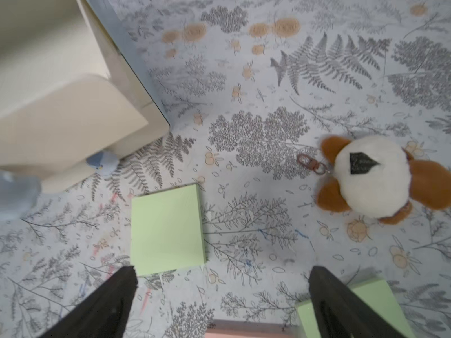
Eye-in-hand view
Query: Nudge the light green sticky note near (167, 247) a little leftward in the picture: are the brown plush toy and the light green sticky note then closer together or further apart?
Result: further apart
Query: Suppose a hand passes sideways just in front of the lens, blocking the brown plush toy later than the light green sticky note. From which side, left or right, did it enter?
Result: left
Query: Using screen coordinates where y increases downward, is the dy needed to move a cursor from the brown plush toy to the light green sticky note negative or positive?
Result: positive
